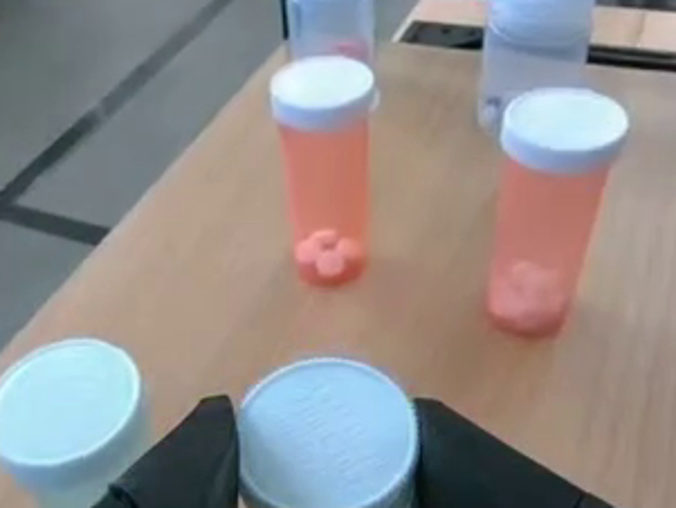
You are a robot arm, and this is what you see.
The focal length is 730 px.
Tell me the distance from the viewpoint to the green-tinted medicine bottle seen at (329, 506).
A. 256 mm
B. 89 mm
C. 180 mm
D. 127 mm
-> B
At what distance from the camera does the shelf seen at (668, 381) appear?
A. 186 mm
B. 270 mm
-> A
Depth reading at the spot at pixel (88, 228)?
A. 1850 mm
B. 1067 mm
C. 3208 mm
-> A
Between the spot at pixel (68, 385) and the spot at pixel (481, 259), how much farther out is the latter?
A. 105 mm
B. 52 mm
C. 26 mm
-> A
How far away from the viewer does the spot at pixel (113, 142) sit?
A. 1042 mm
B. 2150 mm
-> B
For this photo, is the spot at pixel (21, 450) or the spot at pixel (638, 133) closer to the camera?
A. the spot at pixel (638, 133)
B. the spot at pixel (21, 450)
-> B
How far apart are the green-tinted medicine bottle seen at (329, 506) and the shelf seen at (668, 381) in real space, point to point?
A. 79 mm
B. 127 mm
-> B
